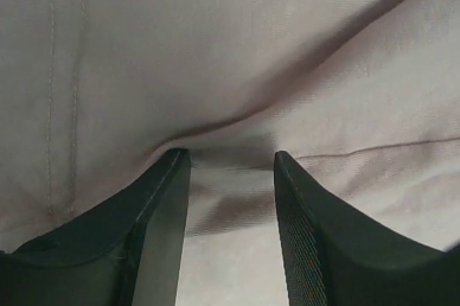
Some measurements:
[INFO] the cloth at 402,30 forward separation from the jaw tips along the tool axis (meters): 0.023
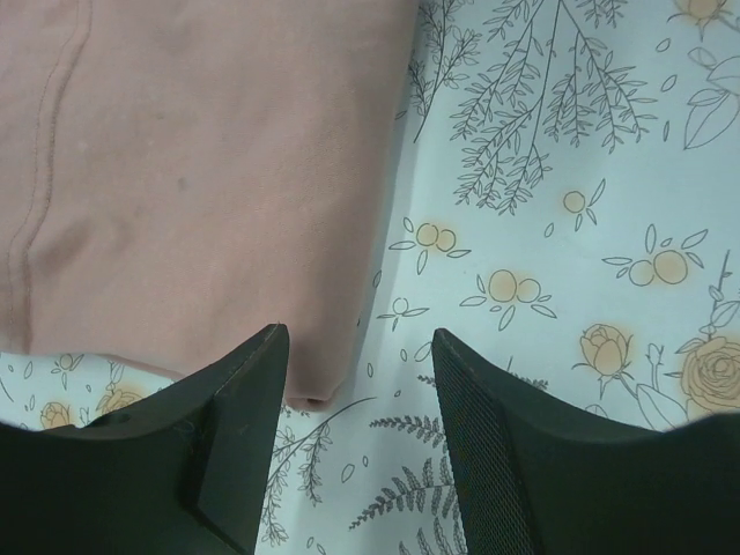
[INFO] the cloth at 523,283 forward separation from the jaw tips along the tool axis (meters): 0.032
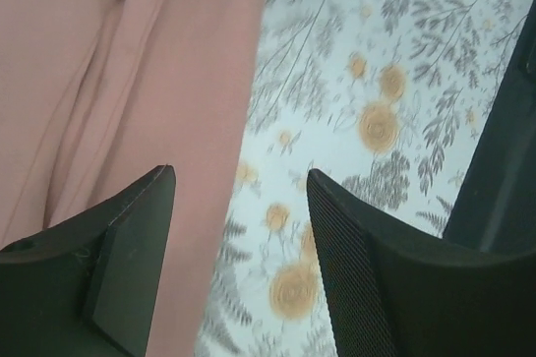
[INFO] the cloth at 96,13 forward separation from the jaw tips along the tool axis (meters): 0.124
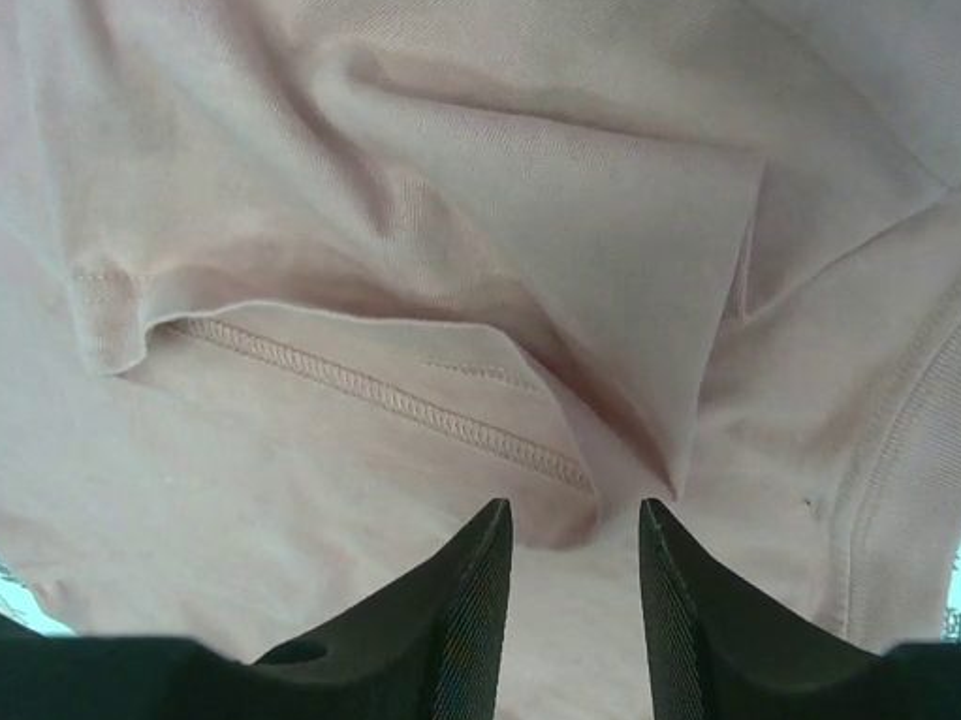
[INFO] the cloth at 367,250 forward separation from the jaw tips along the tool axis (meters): 0.049
